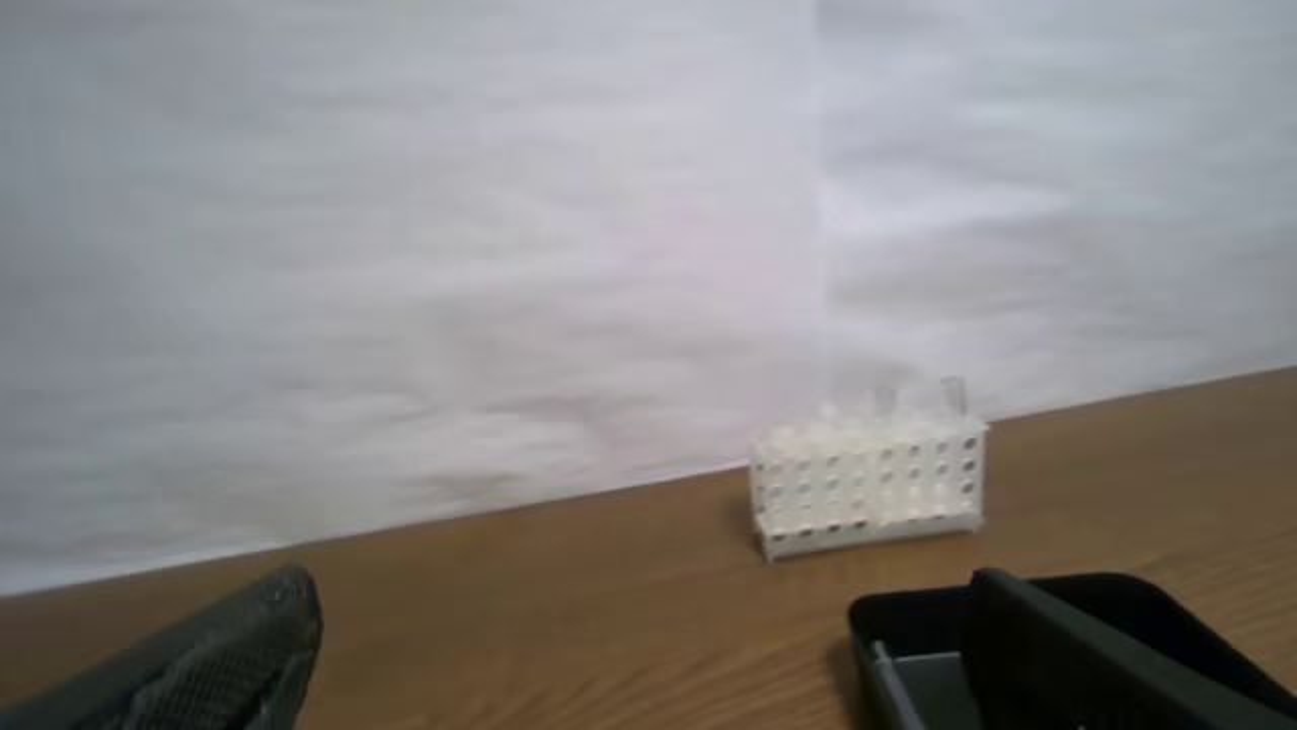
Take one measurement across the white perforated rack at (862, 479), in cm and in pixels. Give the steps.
Real span ≈ 18.4 cm
Opposite edges: (753, 484), (984, 451)
Span in the image = √((984 - 753)² + (484 - 451)²) = 233 px
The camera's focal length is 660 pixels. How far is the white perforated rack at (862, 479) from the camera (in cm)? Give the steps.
Depth = focal length · real span / span in the image = 660 · 18.4 / 233 = 52.1 cm
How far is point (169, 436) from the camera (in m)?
0.589
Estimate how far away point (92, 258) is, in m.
0.539
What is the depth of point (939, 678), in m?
0.388
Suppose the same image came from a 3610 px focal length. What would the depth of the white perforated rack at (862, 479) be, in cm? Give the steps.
Depth = focal length · real span / span in the image = 3610 · 18.4 / 233 = 285.1 cm
